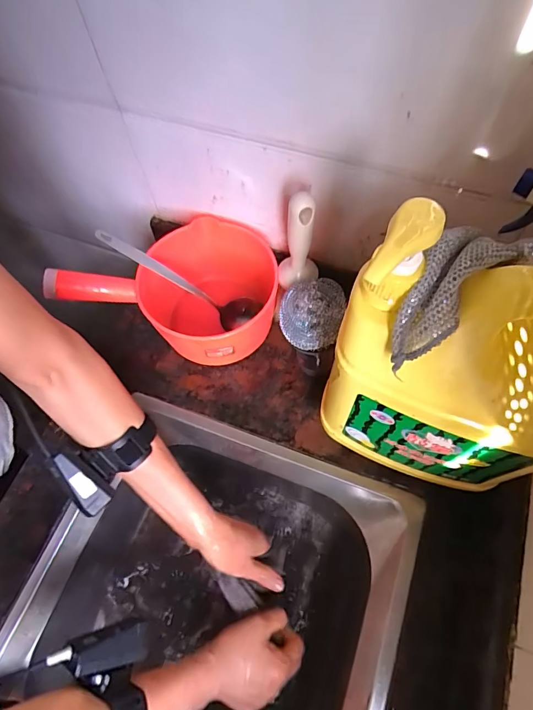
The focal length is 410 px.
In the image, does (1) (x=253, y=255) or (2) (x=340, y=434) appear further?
(1) (x=253, y=255)

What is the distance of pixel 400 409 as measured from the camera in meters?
0.315

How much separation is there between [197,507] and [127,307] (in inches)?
11.83

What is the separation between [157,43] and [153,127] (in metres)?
0.099

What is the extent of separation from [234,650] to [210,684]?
0.041m

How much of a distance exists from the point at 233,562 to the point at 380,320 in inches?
13.26

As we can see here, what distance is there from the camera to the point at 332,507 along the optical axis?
0.620 m

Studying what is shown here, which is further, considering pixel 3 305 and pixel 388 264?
pixel 3 305

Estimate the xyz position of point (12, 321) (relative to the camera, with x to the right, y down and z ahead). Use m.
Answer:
(-0.198, -0.026, 0.316)

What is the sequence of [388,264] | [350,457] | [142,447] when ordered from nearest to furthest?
[388,264] < [142,447] < [350,457]

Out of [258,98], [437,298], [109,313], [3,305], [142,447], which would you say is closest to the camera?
[437,298]

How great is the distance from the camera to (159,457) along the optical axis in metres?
0.418

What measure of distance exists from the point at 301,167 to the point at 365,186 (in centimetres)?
7.1

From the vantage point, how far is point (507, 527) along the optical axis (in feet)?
1.329

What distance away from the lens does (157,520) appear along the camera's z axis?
62.2 cm

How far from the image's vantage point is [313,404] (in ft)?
1.718

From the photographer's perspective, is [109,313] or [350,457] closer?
[350,457]

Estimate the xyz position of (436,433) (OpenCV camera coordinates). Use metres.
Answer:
(0.135, 0.063, 0.322)

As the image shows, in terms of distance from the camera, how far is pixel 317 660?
20.90 inches

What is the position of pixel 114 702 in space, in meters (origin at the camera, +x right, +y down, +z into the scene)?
(-0.124, 0.285, 0.333)

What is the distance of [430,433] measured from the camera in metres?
0.327

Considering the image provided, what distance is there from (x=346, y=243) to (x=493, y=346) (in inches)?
11.27

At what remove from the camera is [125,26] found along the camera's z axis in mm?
372
